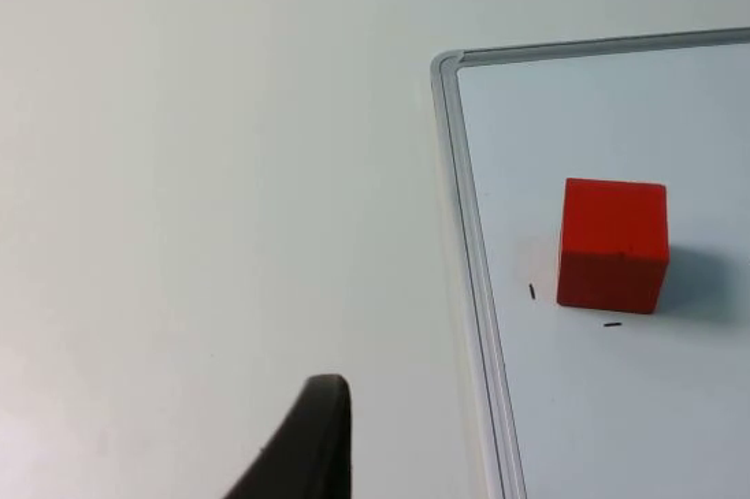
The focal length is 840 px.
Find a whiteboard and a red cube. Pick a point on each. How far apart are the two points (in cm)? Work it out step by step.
Whiteboard: pixel (691, 402), depth ≈ 40.9 cm
Red cube: pixel (615, 231), depth ≈ 41.5 cm
Gap across the image ≈ 9.0 cm
Depth gap = 41.5 − 40.9 = 0.6 cm
Distance = √(gap across the image² + depth gap²) = √(9.0² + 0.6²) = 9.0 cm
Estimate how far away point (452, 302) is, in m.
0.459
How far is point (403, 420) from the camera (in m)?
0.415
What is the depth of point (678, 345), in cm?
43.0
